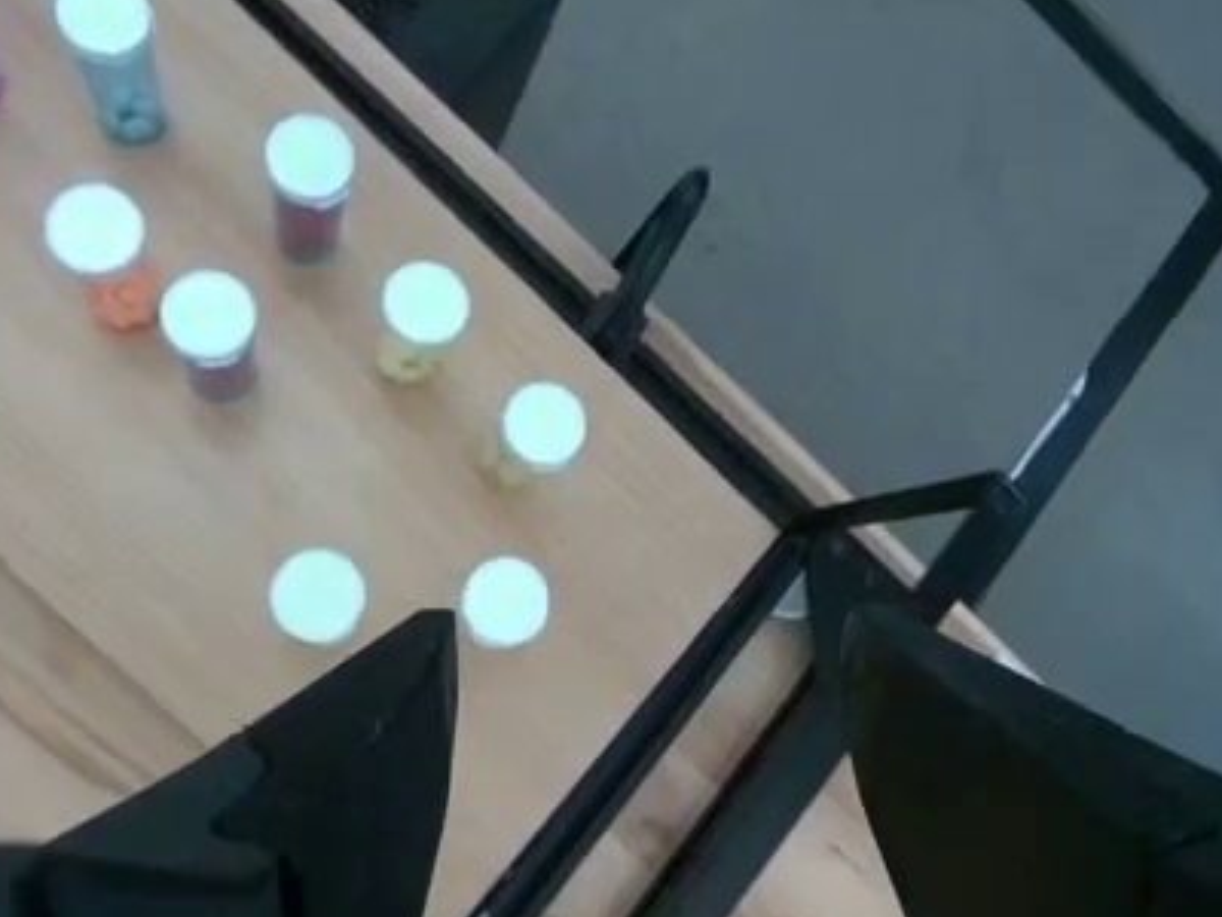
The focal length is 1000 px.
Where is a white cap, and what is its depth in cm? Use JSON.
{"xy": [96, 221], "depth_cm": 27.9}
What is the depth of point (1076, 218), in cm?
159.8
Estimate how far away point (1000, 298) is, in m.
1.539
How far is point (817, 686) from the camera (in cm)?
41.5
